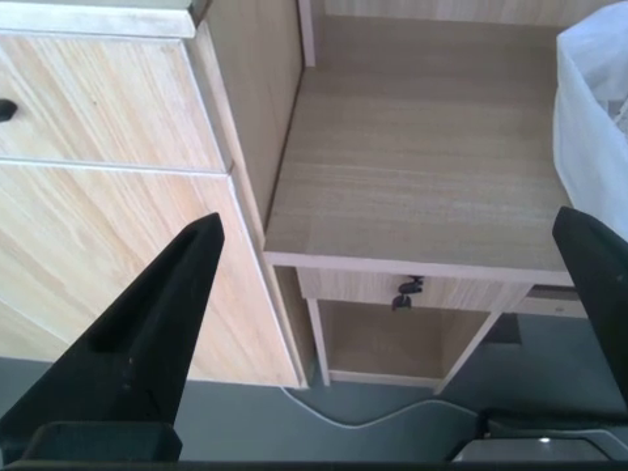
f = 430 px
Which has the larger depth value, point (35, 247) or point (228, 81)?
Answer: Point (35, 247)
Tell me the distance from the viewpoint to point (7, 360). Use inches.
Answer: 47.1 inches
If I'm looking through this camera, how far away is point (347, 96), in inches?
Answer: 22.9 inches
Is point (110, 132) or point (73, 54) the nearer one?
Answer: Point (73, 54)
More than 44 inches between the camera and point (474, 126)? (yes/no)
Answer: No
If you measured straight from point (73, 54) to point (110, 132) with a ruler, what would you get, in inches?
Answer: 2.7 inches
